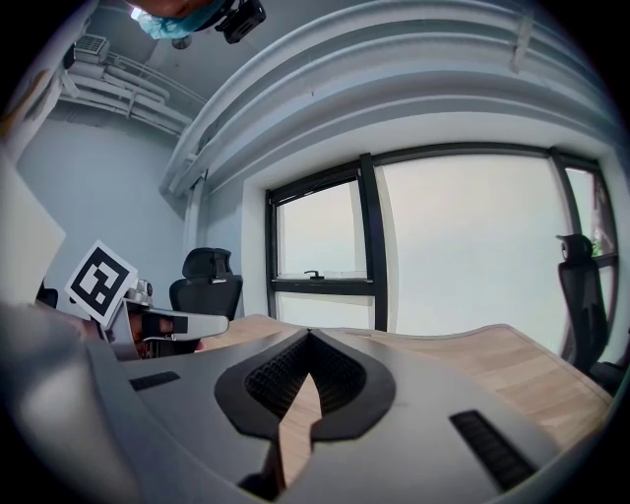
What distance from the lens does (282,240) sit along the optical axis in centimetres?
127.1

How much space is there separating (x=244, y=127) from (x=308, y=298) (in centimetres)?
127.1

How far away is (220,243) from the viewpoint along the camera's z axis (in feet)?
3.93

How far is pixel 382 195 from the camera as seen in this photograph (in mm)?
893

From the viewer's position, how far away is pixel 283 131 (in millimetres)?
869

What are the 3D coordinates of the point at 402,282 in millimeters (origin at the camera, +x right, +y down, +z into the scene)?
(535, 171, 820)

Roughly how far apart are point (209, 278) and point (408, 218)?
3.951 ft

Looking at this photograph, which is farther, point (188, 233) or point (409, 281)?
point (188, 233)

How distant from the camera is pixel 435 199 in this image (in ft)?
2.39

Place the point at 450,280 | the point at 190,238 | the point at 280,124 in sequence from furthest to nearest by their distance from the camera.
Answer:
the point at 190,238
the point at 280,124
the point at 450,280

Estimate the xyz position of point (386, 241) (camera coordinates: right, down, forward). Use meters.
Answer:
(0.427, -0.073, 0.826)

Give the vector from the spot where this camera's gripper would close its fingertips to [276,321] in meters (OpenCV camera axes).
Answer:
(-0.204, 0.322, 0.666)

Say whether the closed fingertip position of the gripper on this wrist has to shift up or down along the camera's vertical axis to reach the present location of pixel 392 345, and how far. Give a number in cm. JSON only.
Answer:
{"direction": "down", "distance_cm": 27.1}

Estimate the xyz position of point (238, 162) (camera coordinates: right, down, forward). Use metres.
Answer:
(-0.674, -0.816, 1.127)

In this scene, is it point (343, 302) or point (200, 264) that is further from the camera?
point (343, 302)

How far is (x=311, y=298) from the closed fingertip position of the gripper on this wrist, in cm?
102.9

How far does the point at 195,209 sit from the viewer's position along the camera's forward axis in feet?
3.88

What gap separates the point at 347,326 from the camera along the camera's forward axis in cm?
95.1

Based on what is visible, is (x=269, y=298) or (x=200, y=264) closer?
(x=200, y=264)

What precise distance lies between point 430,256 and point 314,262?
776 millimetres

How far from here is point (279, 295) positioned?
123.9 cm

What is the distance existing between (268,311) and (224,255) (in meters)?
0.60

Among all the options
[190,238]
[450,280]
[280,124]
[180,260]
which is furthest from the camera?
[180,260]

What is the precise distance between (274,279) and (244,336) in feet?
2.18

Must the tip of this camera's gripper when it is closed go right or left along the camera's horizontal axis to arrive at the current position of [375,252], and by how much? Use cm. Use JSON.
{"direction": "right", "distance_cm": 36.1}

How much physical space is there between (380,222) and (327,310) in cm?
69.1

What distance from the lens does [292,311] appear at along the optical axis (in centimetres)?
116.9
